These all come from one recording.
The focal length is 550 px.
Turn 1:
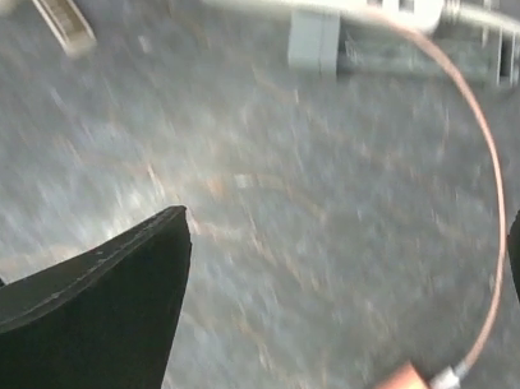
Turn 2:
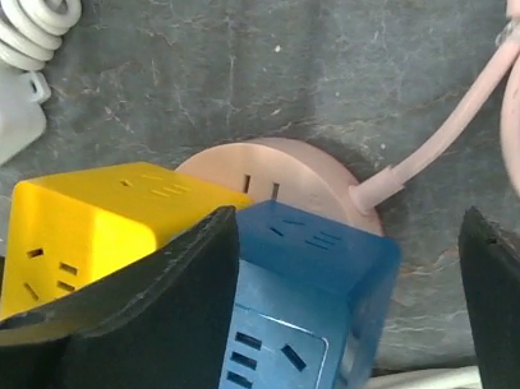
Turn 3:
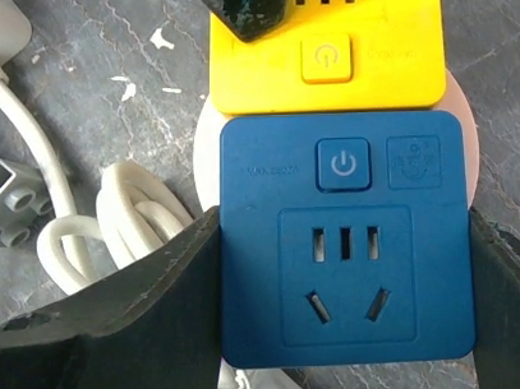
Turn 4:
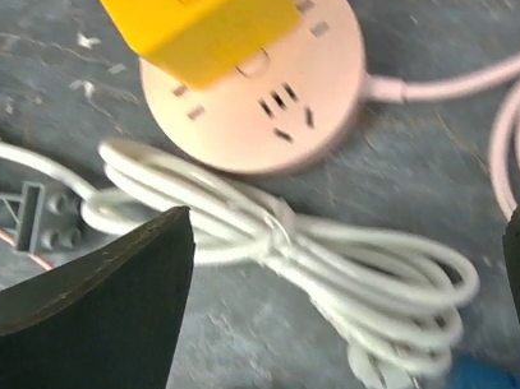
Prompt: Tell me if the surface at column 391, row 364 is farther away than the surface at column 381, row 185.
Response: no

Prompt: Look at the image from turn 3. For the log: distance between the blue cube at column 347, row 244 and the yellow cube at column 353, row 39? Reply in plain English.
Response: Around 5.0 cm, point to point.

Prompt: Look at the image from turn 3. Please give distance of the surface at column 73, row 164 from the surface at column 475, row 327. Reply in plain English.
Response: They're about 17.2 cm apart.

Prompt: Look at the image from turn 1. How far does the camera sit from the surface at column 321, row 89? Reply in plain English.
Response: 35.0 cm or so.

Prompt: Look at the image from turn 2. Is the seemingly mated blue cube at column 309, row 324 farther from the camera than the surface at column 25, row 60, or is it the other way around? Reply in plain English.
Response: Looks like the surface at column 25, row 60.

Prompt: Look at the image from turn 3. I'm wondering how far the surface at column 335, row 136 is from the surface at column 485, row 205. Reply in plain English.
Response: My estimate is 10.8 cm.

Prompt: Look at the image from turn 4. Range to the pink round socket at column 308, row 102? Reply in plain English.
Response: Approximately 23.9 cm.

